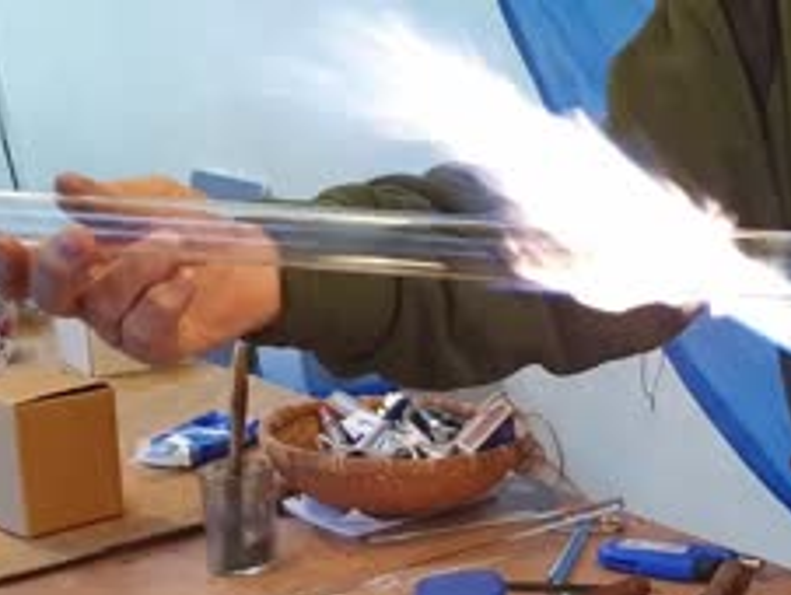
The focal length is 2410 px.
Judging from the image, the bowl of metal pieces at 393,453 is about 0.2 m long.
